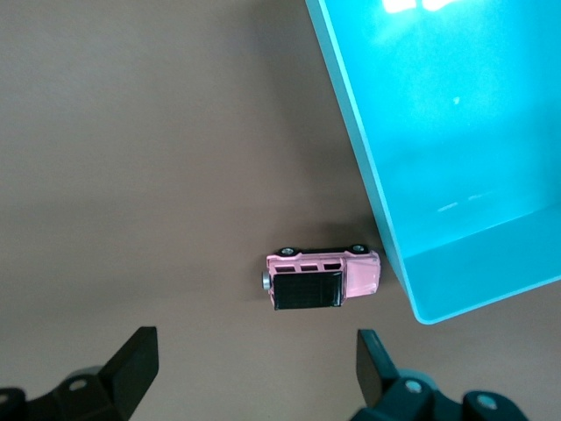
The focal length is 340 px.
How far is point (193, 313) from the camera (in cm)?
40.6
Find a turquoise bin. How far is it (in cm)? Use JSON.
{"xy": [447, 85], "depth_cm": 33.3}
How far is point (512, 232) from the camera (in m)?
0.366
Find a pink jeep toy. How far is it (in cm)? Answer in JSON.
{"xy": [301, 278], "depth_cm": 34.6}
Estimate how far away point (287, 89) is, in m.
0.329
